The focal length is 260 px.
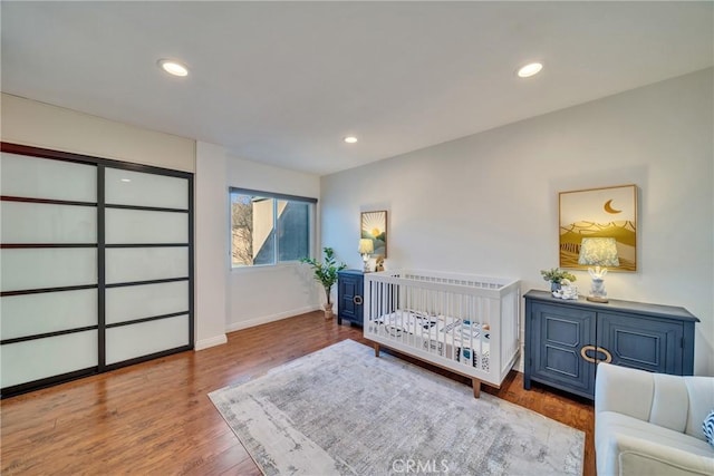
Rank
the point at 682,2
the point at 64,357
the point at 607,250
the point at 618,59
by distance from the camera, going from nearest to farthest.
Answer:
the point at 682,2 → the point at 618,59 → the point at 607,250 → the point at 64,357

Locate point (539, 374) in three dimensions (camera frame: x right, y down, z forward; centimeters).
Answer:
(159, 119, 229)

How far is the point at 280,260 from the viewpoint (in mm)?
4527

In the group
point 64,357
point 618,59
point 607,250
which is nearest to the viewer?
point 618,59

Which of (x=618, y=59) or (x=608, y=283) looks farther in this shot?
(x=608, y=283)

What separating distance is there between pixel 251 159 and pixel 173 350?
273 cm

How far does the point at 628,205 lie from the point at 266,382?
349 cm

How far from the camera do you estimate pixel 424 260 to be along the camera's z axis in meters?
3.52

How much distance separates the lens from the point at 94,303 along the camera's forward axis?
8.58ft

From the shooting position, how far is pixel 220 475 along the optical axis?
151cm

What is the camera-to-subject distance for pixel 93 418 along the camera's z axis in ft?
6.48

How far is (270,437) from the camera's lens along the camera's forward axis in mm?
1793

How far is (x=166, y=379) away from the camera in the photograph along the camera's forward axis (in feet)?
8.31

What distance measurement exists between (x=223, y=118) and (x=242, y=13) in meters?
1.42

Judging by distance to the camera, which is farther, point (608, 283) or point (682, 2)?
point (608, 283)

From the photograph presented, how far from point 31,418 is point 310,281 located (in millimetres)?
3361

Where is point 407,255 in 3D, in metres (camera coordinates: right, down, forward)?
(0.72, 0.25, 3.71)

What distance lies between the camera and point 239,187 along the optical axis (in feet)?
12.8

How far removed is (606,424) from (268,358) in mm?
2829

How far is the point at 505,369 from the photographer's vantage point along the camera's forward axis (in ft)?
7.57

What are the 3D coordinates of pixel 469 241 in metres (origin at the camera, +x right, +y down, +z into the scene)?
(1.32, 0.04, 3.09)

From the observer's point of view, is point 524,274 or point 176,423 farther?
point 524,274

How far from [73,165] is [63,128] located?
0.33 metres
